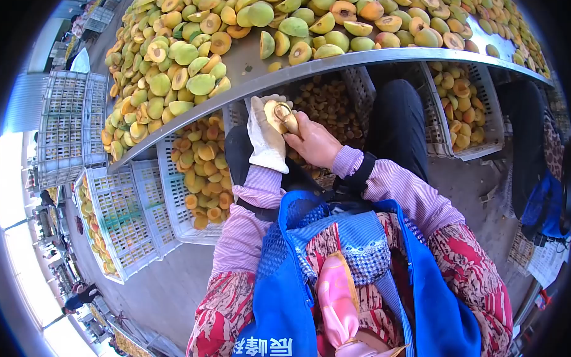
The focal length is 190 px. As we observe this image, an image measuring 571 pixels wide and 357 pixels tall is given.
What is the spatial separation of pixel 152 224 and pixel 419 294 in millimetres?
994

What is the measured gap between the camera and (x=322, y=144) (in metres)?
0.28

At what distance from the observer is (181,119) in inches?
14.95

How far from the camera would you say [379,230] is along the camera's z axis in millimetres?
192

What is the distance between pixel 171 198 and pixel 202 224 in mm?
181

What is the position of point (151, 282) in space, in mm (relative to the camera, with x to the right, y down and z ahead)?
(-1322, 1004, 1301)

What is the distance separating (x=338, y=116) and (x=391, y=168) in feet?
1.64

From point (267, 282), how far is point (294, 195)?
0.16 metres

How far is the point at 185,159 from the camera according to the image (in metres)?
0.68

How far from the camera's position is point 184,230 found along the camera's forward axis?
2.357ft

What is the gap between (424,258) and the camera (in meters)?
0.15

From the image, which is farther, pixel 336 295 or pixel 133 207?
pixel 133 207

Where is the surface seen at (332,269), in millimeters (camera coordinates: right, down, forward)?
(47, 90, 169)

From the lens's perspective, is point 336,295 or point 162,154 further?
point 162,154

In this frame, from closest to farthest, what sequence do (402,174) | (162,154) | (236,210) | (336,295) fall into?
(336,295)
(402,174)
(236,210)
(162,154)

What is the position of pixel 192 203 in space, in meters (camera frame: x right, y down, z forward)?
(-0.409, 0.106, 0.760)

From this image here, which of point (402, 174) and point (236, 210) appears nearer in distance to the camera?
point (402, 174)

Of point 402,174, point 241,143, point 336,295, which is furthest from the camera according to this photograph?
point 241,143

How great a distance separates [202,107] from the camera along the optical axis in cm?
36.2

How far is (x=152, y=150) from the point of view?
2.904 feet

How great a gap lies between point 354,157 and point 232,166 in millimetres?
231

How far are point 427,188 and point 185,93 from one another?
0.55 metres

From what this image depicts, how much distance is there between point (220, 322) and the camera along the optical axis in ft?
0.49
